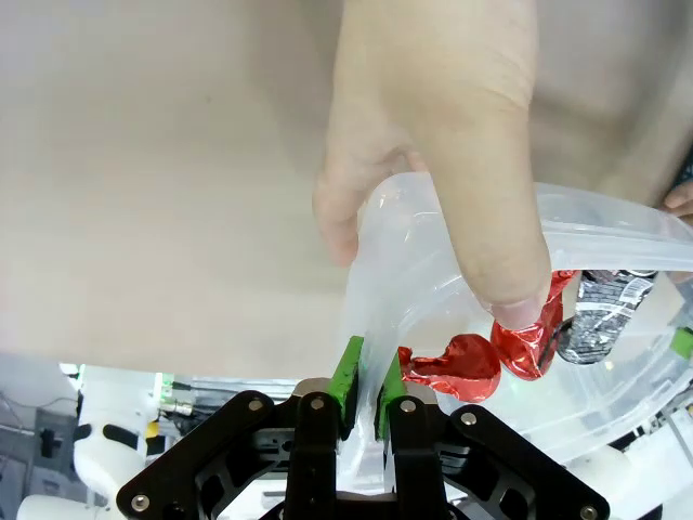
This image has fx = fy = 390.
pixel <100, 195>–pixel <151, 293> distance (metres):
0.10
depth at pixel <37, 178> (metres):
0.23
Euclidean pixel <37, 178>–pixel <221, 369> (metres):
0.27
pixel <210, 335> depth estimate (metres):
0.37
